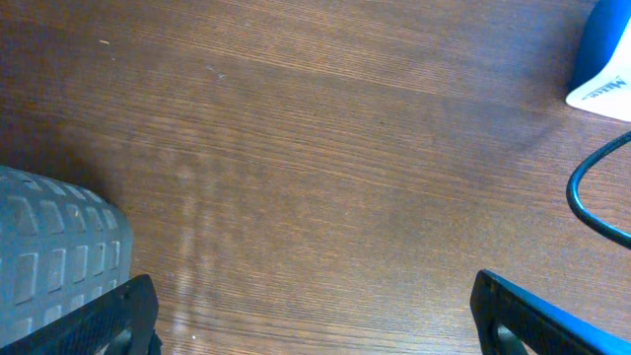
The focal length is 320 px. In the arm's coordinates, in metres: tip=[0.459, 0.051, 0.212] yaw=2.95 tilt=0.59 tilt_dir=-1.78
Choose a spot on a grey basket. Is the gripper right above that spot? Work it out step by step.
Grey basket: at (66, 237)
Spot straight below the gripper: (311, 243)
Offset right in the picture ≈ -0.161 m
Offset up in the picture ≈ 0.009 m
Picture right, in the arm's axes = (cos(yaw), sin(yaw)) = (cos(2.95), sin(2.95)) = (-0.982, 0.190)
Picture up, in the arm's axes = (-sin(yaw), cos(yaw)) = (-0.190, -0.982)
Move = offset right × picture right + offset up × picture up = -0.161 × (-0.982, 0.190) + 0.009 × (-0.190, -0.982) = (0.156, -0.039) m
New position = tip + move = (0.459, 0.051) + (0.156, -0.039) = (0.615, 0.012) m
Distance to move = √(0.156² + (-0.039)²) = 0.161 m
Lined up (within 0.02 m)? 0.161 ≥ 0.02, so no
